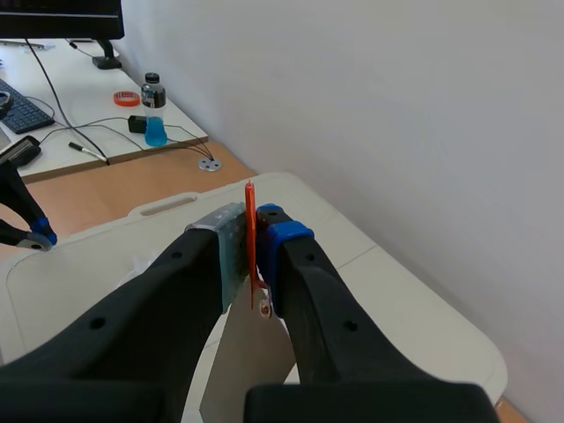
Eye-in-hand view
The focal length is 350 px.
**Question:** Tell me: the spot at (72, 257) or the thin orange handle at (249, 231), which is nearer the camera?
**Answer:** thin orange handle at (249, 231)

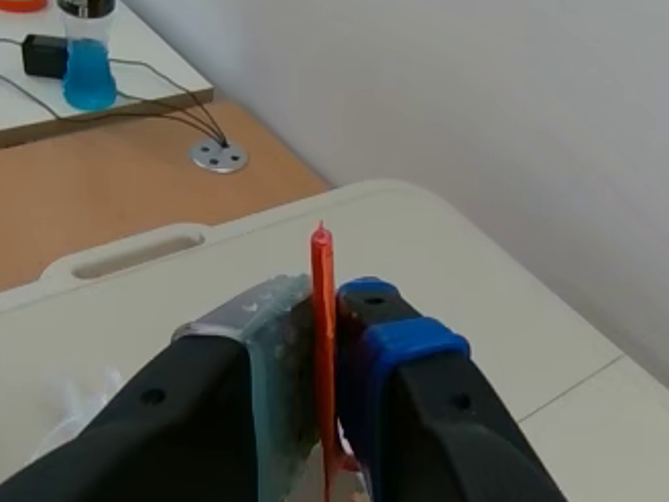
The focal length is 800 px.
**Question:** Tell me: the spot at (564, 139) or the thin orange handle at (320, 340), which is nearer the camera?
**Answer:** thin orange handle at (320, 340)

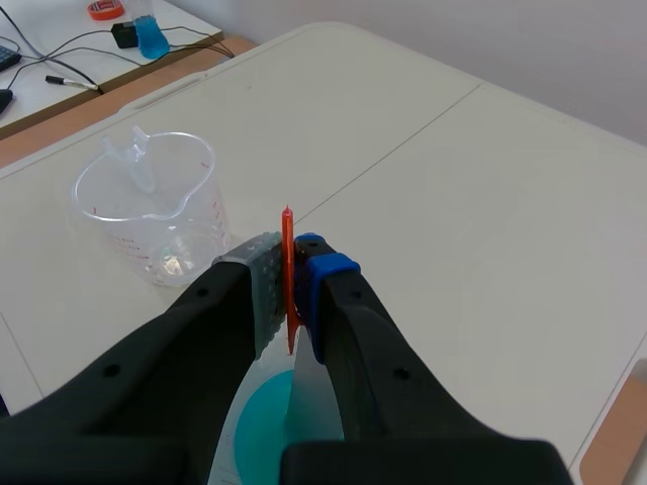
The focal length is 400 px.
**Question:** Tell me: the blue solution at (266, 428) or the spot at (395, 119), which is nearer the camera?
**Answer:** blue solution at (266, 428)

